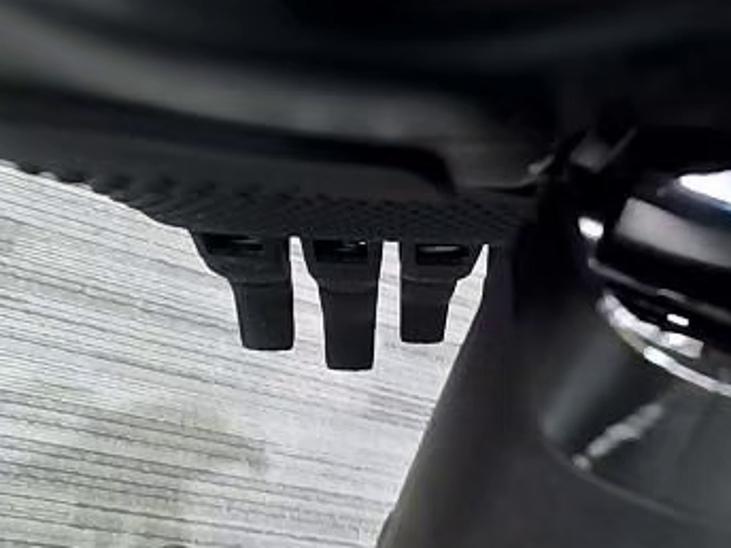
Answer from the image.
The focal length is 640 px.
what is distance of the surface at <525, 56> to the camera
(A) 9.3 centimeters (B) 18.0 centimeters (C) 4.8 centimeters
C
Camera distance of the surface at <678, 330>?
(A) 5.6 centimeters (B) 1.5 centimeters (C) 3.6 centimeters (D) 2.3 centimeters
A
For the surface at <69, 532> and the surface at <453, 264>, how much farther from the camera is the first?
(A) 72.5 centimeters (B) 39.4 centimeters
B
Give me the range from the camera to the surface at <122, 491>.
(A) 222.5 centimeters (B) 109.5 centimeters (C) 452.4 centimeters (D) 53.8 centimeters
D
